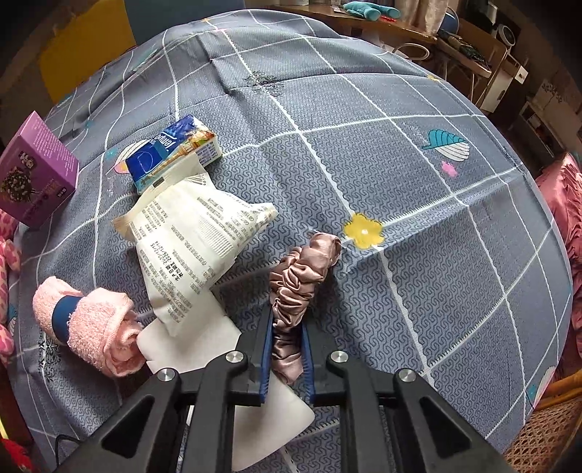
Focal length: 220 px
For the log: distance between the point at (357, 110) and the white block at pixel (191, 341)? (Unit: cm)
roughly 24 cm

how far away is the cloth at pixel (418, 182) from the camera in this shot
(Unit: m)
roughly 0.15 m

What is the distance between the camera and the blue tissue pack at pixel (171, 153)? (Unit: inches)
roughly 6 in

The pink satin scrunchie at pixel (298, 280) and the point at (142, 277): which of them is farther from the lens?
the point at (142, 277)

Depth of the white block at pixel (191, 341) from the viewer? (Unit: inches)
roughly 4 in

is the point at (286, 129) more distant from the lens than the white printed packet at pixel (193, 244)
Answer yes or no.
yes

